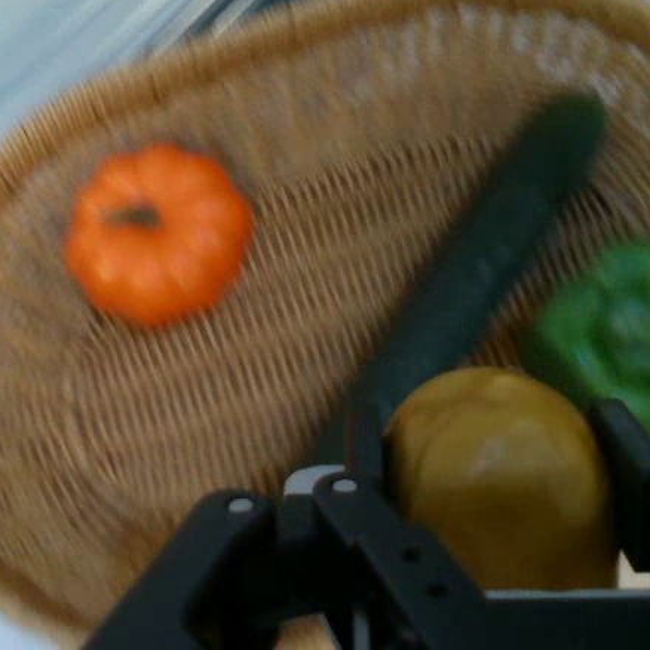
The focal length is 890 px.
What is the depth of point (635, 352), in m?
0.32
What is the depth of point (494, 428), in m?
0.16
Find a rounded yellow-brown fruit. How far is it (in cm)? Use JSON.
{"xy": [497, 474], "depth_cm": 15.3}
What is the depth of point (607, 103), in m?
0.41
